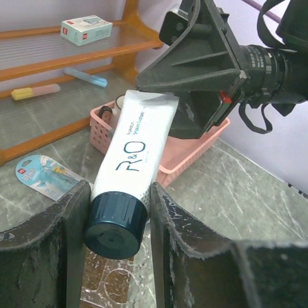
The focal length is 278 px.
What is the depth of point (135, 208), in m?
0.129
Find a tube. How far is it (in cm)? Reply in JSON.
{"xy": [133, 151], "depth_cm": 15.5}
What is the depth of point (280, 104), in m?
0.302
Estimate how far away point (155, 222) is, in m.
0.115
